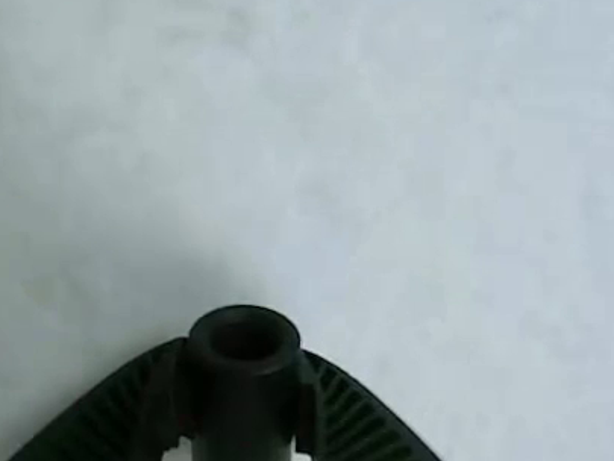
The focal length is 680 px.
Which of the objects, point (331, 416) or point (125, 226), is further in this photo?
point (125, 226)

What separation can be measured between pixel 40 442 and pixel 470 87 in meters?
0.107

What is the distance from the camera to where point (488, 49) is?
0.483 feet

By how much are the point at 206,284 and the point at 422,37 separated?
6.7 cm

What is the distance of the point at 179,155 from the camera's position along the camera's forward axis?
136 mm

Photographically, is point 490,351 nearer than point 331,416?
No

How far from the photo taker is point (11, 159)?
13.1cm

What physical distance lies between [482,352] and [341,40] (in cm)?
7.0

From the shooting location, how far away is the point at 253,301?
0.445ft

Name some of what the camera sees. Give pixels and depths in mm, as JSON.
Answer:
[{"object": "bare white table", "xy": [449, 132], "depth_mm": 145}, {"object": "black sleeve", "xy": [244, 435], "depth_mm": 116}]

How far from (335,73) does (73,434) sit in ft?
0.282

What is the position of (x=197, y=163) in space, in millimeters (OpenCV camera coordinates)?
(-22, -13, 136)

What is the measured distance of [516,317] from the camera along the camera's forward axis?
14.4 cm

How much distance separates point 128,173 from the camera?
0.134 metres

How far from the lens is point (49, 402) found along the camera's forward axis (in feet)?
0.423

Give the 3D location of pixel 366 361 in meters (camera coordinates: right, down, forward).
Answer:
(0.012, 0.027, 0.138)

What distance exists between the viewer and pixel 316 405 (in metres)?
0.110
